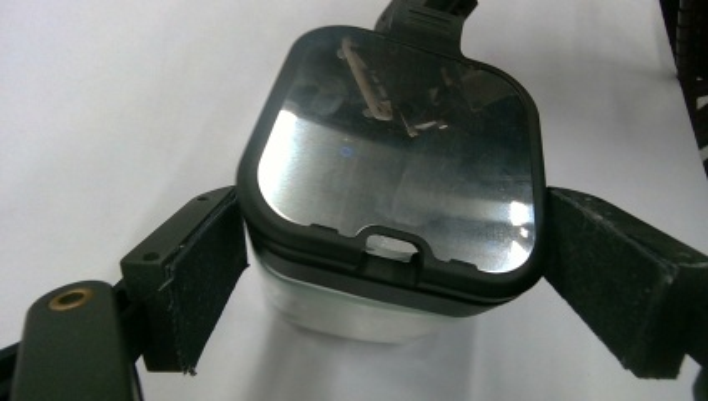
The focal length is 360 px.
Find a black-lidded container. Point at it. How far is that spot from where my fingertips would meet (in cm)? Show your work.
Where the fingertips would meet: at (386, 207), depth ≈ 11.2 cm
Black-lidded container: at (391, 186), depth ≈ 7.7 cm
Forward = object depth - fingertip depth = 7.7 - 11.2 = -3.5 cm
Right of the fingertips ≈ -0.2 cm
Down from the fingertips ≈ -0.5 cm
Distance = sqrt(forward^2 + right^2 + down^2) = sqrt((-3.5)^2 + (-0.2)^2 + (-0.5)^2) = 3.5 cm
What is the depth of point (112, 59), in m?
0.200
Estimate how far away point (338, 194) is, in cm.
7.4
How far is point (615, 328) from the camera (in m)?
0.071
